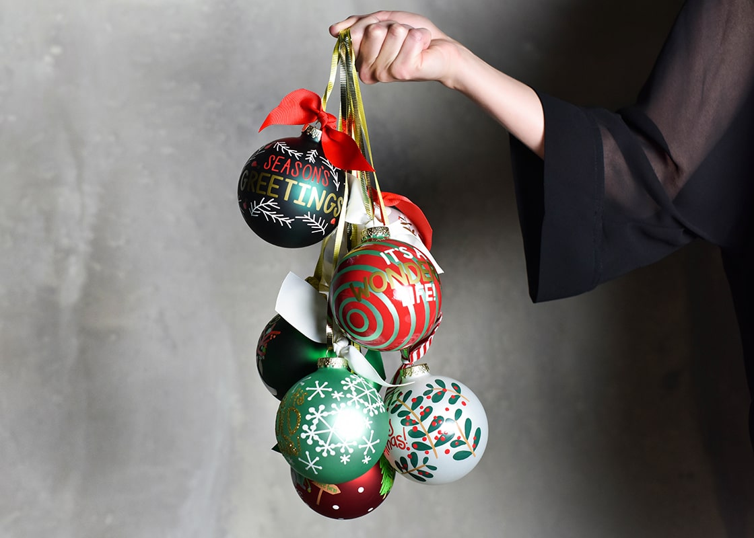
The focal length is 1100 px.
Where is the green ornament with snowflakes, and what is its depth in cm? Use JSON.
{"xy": [331, 424], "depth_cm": 93.6}
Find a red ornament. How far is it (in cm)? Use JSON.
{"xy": [385, 295], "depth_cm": 92.3}
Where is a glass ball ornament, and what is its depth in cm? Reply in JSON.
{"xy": [294, 356], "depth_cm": 101.7}
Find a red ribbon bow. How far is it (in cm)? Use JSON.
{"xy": [332, 136], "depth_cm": 100.2}
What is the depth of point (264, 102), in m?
1.35
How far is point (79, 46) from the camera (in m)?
1.32
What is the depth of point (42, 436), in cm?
132.3
